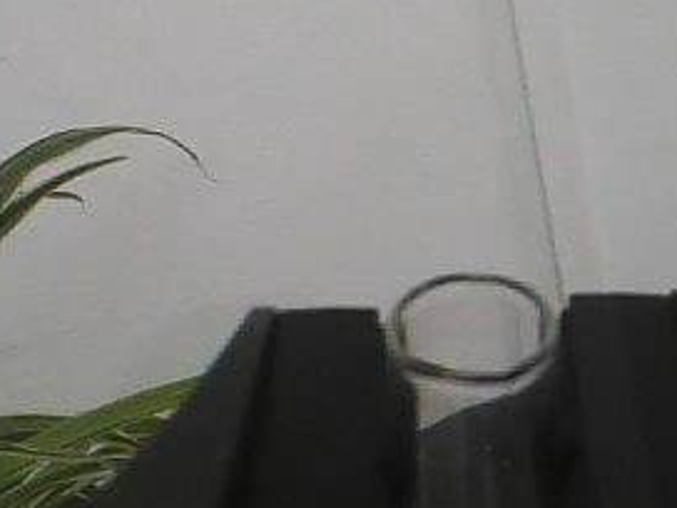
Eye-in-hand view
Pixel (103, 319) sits eight hundred twenty-four millimetres from the camera.
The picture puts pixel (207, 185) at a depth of seven hundred ninety millimetres.
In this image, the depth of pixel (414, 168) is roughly seven hundred eighty-six millimetres.
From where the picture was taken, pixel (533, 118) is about seven hundred seventy-two millimetres away.
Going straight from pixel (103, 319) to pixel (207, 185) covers one hundred thirteen millimetres.
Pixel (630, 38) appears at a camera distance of seven hundred fifty-four millimetres.
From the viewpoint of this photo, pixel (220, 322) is eight hundred thirty millimetres away.
